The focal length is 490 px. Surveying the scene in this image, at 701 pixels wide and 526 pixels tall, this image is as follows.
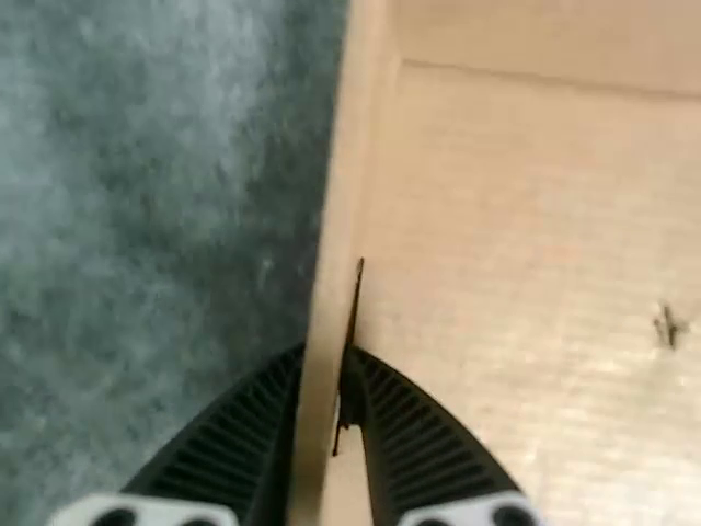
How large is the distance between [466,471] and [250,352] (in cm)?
6.1

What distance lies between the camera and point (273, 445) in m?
0.090

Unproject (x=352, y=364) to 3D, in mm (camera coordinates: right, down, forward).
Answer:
(-2, 23, 111)

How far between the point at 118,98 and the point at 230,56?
0.029 meters

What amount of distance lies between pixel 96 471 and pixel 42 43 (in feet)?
0.351

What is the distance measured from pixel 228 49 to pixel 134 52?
2.3 cm

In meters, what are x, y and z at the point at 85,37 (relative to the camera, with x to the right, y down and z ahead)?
(-0.068, -0.055, 0.121)

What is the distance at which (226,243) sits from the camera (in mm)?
122

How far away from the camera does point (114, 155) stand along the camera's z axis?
0.400ft

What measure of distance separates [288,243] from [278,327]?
21mm

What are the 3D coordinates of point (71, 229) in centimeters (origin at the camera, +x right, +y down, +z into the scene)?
(-7.2, -0.8, 12.3)

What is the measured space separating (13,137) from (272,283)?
7.3 cm

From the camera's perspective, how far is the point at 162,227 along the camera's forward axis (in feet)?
0.401

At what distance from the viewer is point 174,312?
0.403 ft

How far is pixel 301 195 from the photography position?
0.122 meters

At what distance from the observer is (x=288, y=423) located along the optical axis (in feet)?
0.326

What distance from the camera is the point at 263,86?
0.121m

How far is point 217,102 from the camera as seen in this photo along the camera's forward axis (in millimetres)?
122
